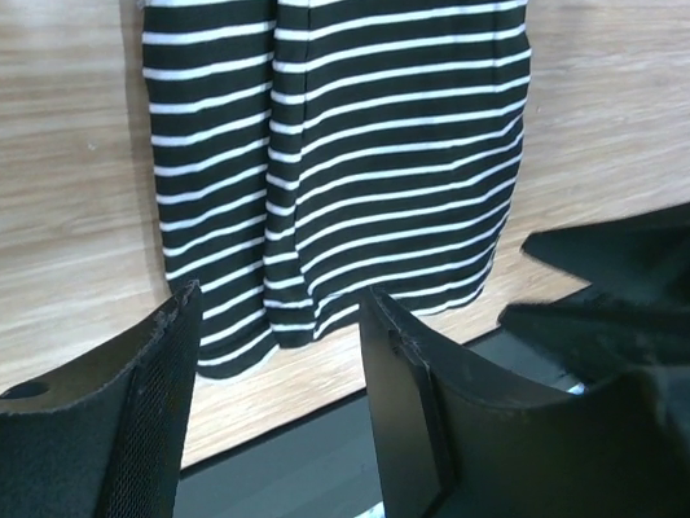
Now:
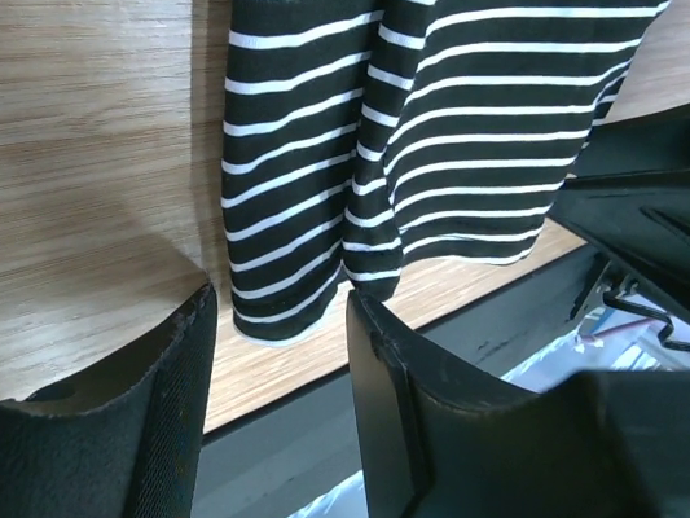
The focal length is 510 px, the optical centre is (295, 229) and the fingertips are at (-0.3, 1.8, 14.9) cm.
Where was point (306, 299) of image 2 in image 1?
[242, 347]
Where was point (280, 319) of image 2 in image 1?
[221, 362]
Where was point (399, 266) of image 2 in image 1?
[312, 319]
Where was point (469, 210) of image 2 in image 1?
[378, 262]
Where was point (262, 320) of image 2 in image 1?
[206, 365]
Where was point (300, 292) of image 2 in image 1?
[236, 341]
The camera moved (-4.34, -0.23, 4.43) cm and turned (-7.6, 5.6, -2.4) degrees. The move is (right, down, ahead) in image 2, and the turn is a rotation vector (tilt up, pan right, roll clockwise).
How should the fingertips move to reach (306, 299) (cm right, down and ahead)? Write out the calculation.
Match in image 1: (242, 347)
Lens distortion: small
Corrected for the turn = (242, 347) rotated by (7.6, -5.6, 2.4) degrees = (189, 275)
Shift in x = 189 - 306 = -117 px
Pixels from centre = 189 - 295 = -106 px
Depth = (focal length × move right - pixels from centre × move ahead) / shift = (510 × (-4.34) - (-106) × 4.43) / (-117) = (-2213.4 - (-469.58)) / (-117) = -1743.82 / (-117) = 14.9 cm
Right of the camera = (x - centre x) × depth / focal length = (306 - 295) × 14.9 / 510 = 0.3 cm
Down from the camera = (y - centre y) × depth / focal length = (299 - 229) × 14.9 / 510 = 2.0 cm
Offset = (right, down, depth) - fingertips = (0.3, 2.0, 14.9) - (-0.3, 1.8, 14.9) = (0.6, 0.2, 0.0) cm
Would closing now pinch that exact spot? yes
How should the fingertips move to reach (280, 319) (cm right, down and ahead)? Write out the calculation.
Match in image 1: (221, 362)
Lens distortion: small
Corrected for the turn = (221, 362) rotated by (7.6, -5.6, 2.4) degrees = (168, 289)
Shift in x = 168 - 280 = -112 px
Pixels from centre = 168 - 295 = -127 px
Depth = (focal length × move right - pixels from centre × move ahead) / shift = (510 × (-4.34) - (-127) × 4.43) / (-112) = (-2213.4 - (-562.61)) / (-112) = -1650.79 / (-112) = 14.7 cm
Right of the camera = (x - centre x) × depth / focal length = (280 - 295) × 14.7 / 510 = -0.4 cm
Down from the camera = (y - centre y) × depth / focal length = (319 - 229) × 14.7 / 510 = 2.6 cm
Offset = (right, down, depth) - fingertips = (-0.4, 2.6, 14.7) - (-0.3, 1.8, 14.9) = (-0.1, 0.8, -0.2) cm
Would closing now pinch that exact spot? yes
